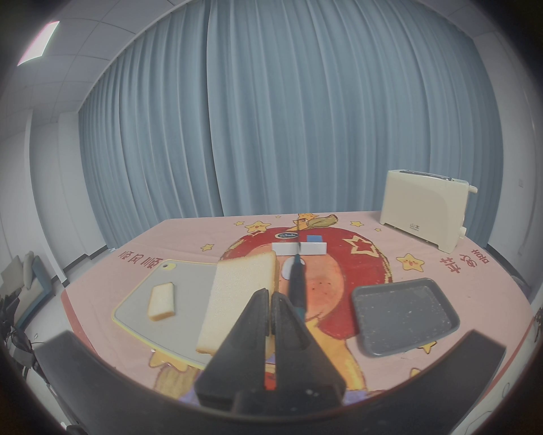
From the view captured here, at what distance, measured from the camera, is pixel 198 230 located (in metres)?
0.495

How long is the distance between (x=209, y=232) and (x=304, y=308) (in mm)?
413

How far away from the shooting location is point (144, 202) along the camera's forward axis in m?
1.290

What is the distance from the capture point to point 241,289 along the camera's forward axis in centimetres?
9.9

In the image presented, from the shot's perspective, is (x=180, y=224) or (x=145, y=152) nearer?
(x=180, y=224)

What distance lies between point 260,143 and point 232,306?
1005mm

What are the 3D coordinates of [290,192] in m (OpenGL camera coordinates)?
(0.131, 0.173, -1.001)

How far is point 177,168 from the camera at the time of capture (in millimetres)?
1088

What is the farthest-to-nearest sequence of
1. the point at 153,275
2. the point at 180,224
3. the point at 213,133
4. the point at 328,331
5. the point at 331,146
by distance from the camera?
the point at 213,133 > the point at 331,146 > the point at 180,224 > the point at 153,275 > the point at 328,331

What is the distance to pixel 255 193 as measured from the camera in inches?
41.40

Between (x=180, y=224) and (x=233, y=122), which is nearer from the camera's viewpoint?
(x=180, y=224)

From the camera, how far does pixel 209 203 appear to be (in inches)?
43.44

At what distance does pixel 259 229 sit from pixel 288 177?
2.022 ft

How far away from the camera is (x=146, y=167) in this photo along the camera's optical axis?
1136mm

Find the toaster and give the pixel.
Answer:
(424, 209)

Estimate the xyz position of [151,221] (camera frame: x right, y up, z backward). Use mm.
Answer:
(-1346, -39, -1368)

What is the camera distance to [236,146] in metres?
0.944

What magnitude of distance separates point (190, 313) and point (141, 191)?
1.704 metres
